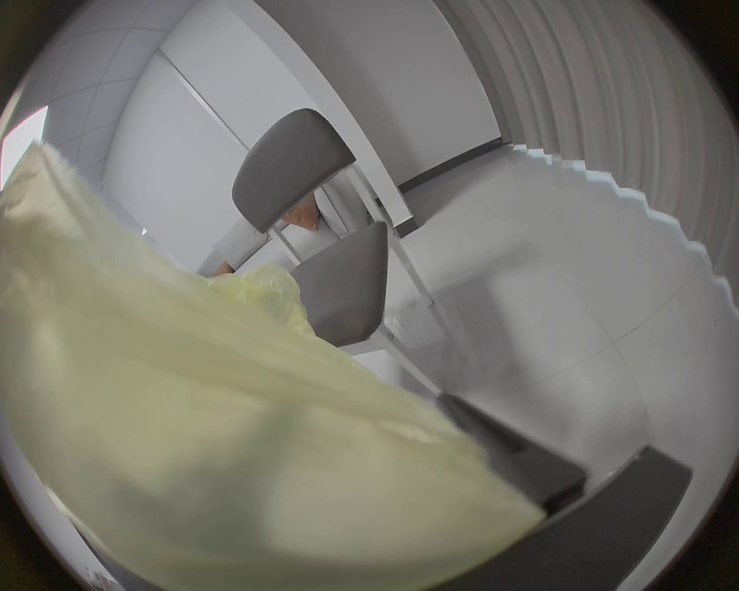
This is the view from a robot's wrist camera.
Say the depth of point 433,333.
71.7 cm

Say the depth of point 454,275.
83.0 cm

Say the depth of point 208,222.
179.4 cm

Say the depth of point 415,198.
153.2 cm

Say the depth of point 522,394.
42.4 cm

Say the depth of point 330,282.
45.0 cm

